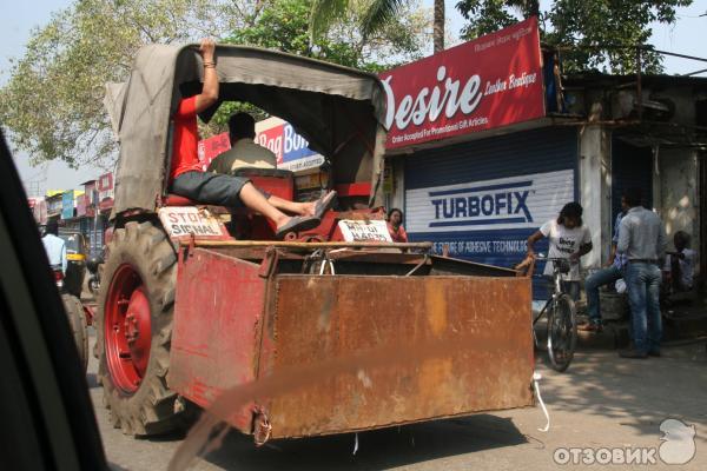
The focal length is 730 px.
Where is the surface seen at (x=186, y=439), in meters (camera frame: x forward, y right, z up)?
(1.04, -0.24, -0.29)

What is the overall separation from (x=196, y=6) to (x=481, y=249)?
18499 millimetres

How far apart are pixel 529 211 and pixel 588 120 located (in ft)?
6.14

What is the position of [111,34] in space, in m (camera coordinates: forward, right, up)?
(26.36, -8.78, 7.29)

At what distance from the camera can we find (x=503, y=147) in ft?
41.4

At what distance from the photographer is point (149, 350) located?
4980 millimetres

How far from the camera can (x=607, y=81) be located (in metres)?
10.7

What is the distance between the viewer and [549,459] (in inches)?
178

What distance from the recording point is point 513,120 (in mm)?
11133

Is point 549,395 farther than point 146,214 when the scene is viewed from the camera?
Yes

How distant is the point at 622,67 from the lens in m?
16.4

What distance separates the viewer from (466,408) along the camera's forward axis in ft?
14.5

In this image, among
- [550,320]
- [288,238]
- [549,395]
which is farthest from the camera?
[550,320]

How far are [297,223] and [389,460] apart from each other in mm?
1658

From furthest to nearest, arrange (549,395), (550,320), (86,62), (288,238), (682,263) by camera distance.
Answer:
(86,62) → (682,263) → (550,320) → (549,395) → (288,238)

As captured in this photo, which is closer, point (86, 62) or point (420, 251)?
point (420, 251)

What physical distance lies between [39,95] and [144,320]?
25655mm

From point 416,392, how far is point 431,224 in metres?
10.4

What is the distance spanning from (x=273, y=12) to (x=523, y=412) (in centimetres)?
1757

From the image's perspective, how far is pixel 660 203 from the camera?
465 inches

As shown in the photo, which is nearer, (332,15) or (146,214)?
(146,214)

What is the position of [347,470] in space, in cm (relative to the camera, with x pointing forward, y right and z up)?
(428, -4, -138)

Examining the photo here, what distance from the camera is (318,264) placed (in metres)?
4.77
